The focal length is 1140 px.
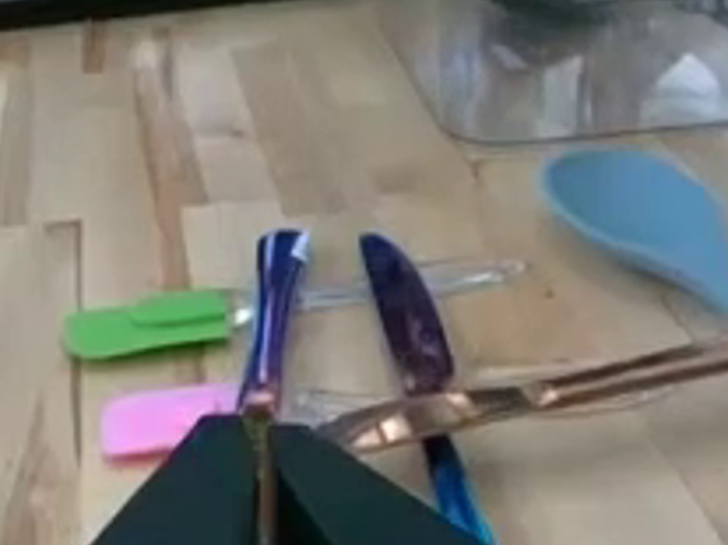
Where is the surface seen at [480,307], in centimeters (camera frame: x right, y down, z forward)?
(3.7, 1.2, 40.5)

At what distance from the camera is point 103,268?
42.1 cm

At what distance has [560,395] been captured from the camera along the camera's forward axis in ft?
1.052

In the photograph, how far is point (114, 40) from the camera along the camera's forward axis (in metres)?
0.608

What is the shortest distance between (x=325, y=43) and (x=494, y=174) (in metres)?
0.154

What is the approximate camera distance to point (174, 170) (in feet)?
1.595

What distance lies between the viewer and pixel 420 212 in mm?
463

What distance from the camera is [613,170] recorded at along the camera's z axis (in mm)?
473

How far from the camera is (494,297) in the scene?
41.2 cm

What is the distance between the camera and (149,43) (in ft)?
1.975

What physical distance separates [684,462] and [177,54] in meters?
0.356

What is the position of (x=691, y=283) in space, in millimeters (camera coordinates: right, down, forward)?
(107, 3, 410)

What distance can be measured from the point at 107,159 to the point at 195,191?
54mm

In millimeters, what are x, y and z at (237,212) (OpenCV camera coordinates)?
(-52, -24, 458)

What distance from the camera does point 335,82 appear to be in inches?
22.02
